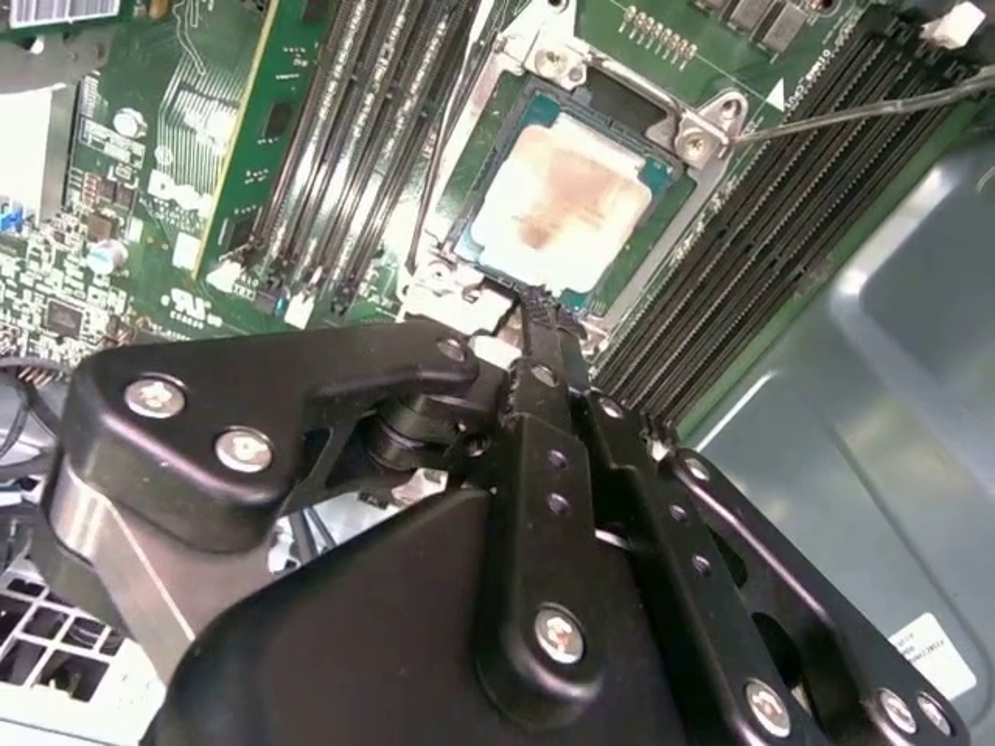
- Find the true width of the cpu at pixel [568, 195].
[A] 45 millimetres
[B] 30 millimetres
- A
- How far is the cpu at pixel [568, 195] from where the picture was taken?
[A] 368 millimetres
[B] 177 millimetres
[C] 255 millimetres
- B
